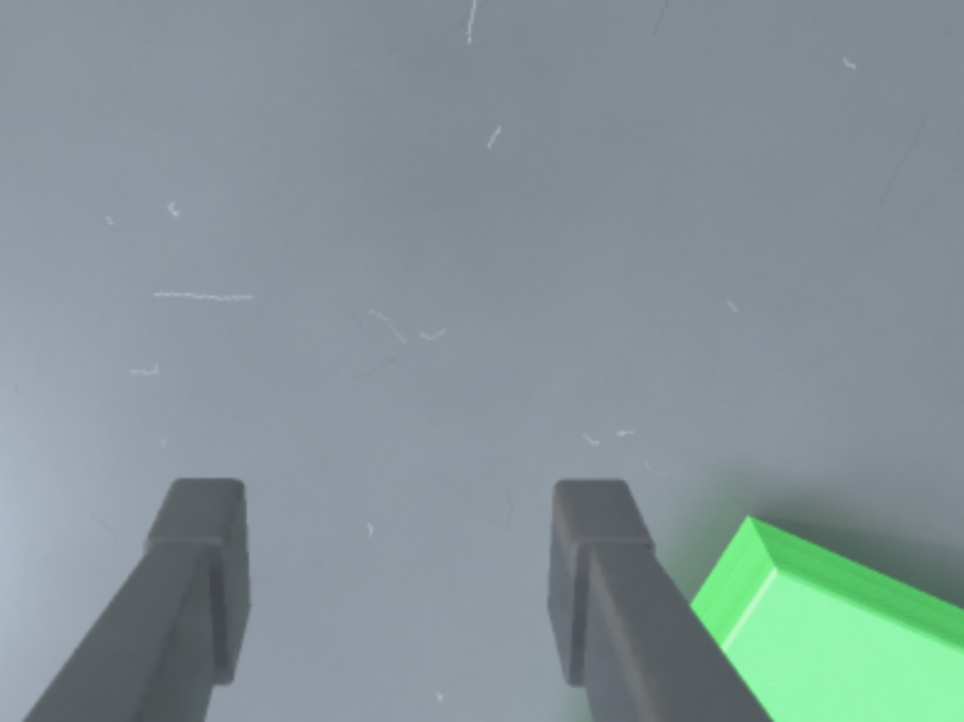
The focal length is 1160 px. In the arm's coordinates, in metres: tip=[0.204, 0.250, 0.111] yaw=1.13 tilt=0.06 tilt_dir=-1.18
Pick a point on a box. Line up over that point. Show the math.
Box: at (871, 688)
Going straight down, the gripper lands at: (416, 323)
Gap right in the image ≈ 0.088 m
Gap up in the image ≈ -0.066 m
Image right, in the arm's axes = (cos(yaw), sin(yaw)) = (cos(1.13), sin(1.13)) = (0.427, 0.904)
Image up, in the arm's axes = (-sin(yaw), cos(yaw)) = (-0.904, 0.427)
Move = gap right × image right + gap up × image up = 0.088 × (0.427, 0.904) + (-0.066) × (-0.904, 0.427) = (0.097, 0.051) m
New position = tip + move = (0.204, 0.250) + (0.097, 0.051) = (0.301, 0.301) m
Length of the move = √(0.097² + 0.051²) = 0.110 m
Already lined up (within 0.02 m)? 0.110 ≥ 0.02, so no
